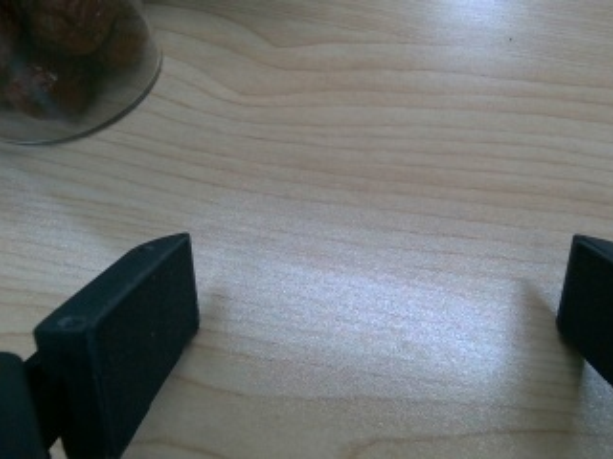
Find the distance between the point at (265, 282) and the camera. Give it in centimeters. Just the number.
12.0

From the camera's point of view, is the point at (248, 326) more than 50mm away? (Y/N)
Y

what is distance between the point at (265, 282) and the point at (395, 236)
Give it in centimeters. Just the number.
4.1

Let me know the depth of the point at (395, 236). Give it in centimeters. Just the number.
12.4

